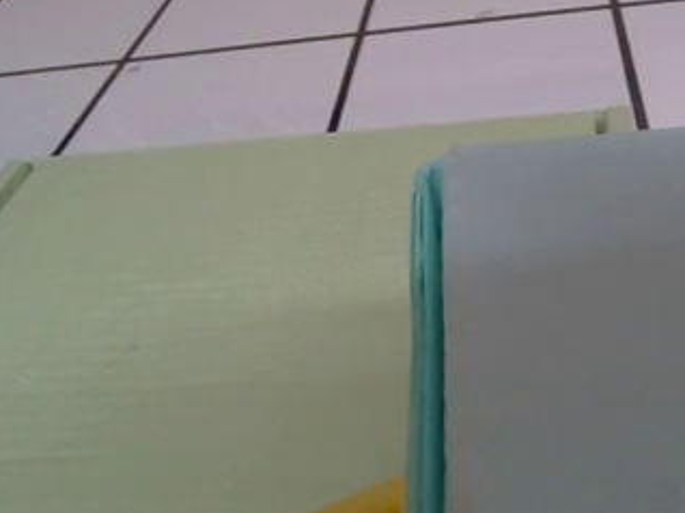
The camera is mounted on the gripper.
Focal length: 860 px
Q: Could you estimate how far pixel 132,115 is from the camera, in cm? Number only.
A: 32.4
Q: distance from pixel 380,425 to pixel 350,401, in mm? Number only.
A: 8
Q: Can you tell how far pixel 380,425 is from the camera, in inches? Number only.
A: 5.4
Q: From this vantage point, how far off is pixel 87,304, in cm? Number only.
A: 17.5
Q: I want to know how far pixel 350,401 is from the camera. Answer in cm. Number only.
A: 14.1
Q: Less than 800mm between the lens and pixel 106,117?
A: yes
